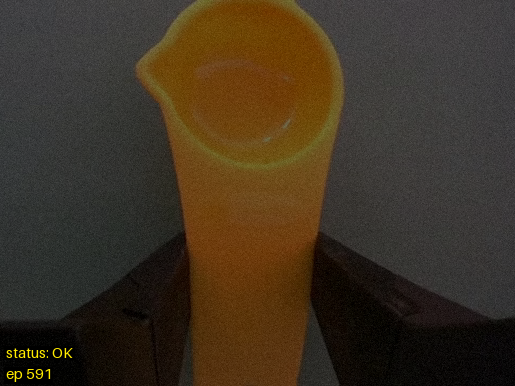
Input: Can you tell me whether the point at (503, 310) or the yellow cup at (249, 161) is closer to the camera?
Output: The yellow cup at (249, 161)
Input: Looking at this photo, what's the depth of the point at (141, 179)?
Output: ~11.4 cm
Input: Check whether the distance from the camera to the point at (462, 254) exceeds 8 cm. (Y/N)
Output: Y
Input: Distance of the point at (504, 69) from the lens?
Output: ~14.8 cm
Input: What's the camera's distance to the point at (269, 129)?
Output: ~10.1 cm
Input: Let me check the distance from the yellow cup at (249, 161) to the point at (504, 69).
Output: ~12.0 cm
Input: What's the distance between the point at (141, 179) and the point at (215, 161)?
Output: ~3.9 cm
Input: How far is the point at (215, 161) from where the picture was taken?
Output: ~8.7 cm
